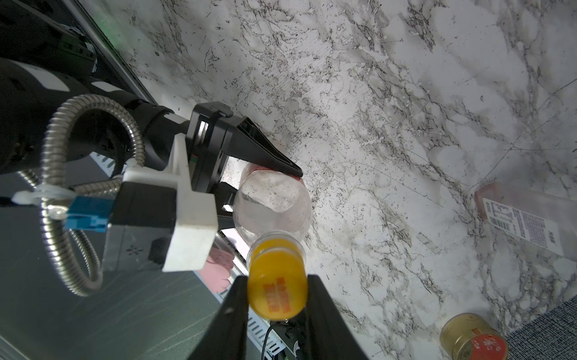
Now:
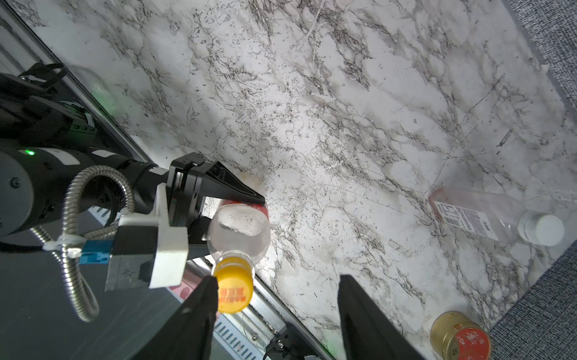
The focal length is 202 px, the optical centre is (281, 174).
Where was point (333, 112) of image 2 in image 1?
[382, 74]
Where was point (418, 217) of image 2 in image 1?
[458, 213]
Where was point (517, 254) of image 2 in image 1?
[559, 267]
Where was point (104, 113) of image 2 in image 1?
[108, 46]
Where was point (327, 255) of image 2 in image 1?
[346, 239]
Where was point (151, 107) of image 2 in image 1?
[163, 44]
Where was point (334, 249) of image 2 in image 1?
[355, 234]
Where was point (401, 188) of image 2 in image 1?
[445, 178]
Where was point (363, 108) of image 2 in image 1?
[420, 74]
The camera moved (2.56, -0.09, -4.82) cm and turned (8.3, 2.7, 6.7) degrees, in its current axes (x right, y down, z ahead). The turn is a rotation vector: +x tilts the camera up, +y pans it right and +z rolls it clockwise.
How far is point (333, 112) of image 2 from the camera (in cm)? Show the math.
Same point in image 1: (382, 74)
Lens distortion: small, but non-square pixels can throw off triangulation
Depth by eye ≈ 37.7 cm
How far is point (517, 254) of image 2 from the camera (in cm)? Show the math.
Same point in image 1: (559, 267)
Lens distortion: small
Corrected for the turn = (559, 267) rotated by (-8.3, -2.7, -6.7) degrees = (560, 264)
Shift in x = 560 − 517 = 43 px
Pixels from centre = 560 − 281 = 279 px
Depth = (focal length × move right − pixels from centre × move ahead) ÷ shift = (202 × 2.56 − 279 × (-4.82)) ÷ 43 = (517.12 − (-1344.78)) ÷ 43 = 1861.9 ÷ 43 = 43.3 cm
